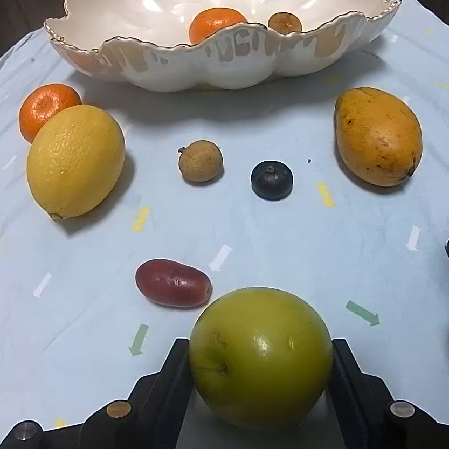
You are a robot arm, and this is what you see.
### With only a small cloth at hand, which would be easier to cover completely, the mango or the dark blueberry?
The dark blueberry

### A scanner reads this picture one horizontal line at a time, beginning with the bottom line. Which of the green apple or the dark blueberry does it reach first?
The green apple

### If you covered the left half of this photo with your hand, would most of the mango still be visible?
Yes

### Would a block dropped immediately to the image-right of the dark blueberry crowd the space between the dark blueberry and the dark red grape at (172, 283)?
No

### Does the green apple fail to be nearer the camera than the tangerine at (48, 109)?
No

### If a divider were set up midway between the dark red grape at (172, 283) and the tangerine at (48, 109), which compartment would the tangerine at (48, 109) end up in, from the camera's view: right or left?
Left

